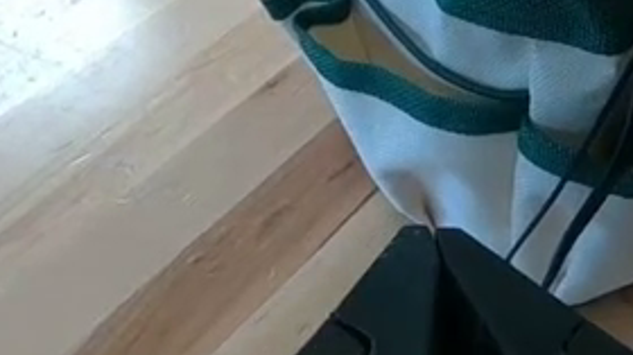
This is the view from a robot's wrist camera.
Which is at a greater distance from the camera, the surface at [154, 168] or the surface at [236, 26]?
Answer: the surface at [236, 26]
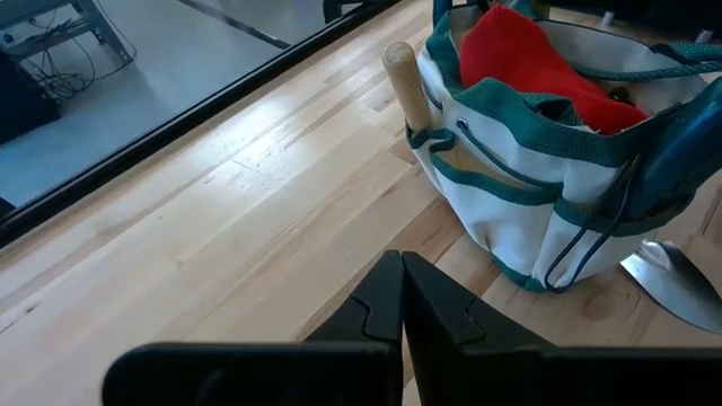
Which is at a greater distance from the camera, the surface at [237, 56] or the surface at [151, 287]?
Answer: the surface at [237, 56]
